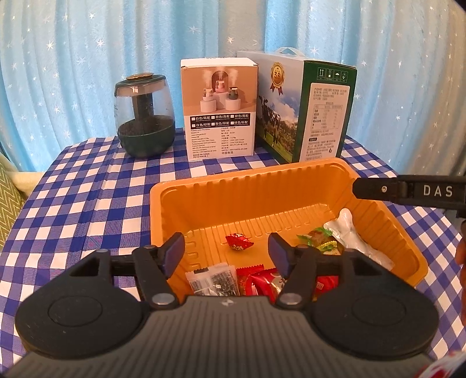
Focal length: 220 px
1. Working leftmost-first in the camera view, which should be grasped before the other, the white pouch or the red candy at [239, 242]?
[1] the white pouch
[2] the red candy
2
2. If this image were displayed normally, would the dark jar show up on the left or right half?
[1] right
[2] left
2
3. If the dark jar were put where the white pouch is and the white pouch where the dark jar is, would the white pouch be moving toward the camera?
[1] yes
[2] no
2
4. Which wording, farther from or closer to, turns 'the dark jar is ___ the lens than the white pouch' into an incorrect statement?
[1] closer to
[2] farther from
1
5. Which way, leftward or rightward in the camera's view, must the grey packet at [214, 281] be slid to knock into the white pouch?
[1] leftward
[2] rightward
2
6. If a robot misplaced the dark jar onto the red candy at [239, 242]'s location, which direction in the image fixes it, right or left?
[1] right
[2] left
2
